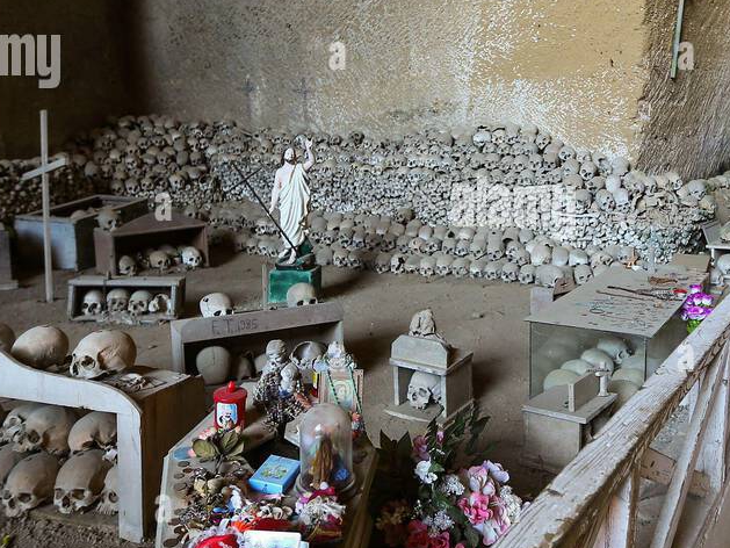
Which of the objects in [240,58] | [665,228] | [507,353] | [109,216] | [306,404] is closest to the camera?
[306,404]

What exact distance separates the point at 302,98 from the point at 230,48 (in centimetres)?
154

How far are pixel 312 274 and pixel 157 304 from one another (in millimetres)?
1508

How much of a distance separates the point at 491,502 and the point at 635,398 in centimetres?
146

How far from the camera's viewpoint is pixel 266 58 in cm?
1209

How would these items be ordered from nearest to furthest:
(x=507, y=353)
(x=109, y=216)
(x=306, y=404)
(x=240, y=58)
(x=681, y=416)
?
1. (x=306, y=404)
2. (x=681, y=416)
3. (x=507, y=353)
4. (x=109, y=216)
5. (x=240, y=58)

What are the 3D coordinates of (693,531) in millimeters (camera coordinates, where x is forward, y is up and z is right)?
(2719, -993, 1258)

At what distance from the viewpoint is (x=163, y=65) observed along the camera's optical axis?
1324cm

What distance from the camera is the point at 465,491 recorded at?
11.7ft

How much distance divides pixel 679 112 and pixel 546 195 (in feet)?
6.36

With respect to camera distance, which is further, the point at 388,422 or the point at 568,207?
the point at 568,207

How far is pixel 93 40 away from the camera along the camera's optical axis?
1273 cm

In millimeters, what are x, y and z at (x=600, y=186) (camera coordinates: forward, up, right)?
(8345, 1017, 2726)

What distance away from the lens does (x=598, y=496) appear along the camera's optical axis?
169 cm

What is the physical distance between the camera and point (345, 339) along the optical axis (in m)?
7.19

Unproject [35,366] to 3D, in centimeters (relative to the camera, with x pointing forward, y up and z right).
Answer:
(443, -49, -170)

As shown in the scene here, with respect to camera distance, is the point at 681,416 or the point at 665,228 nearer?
the point at 681,416

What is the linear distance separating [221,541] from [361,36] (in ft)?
31.0

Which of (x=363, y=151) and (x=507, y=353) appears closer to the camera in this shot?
(x=507, y=353)

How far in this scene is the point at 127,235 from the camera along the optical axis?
9.24 m

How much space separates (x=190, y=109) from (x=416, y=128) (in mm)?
4465

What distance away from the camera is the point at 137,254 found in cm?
975

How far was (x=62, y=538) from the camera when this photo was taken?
421cm
